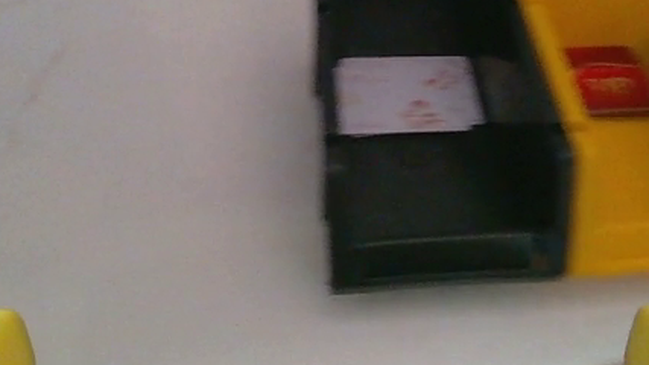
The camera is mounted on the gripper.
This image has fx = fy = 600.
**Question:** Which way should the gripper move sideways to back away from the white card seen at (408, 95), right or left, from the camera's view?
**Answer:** left

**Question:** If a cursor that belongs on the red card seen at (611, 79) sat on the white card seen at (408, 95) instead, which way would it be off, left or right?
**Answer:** left

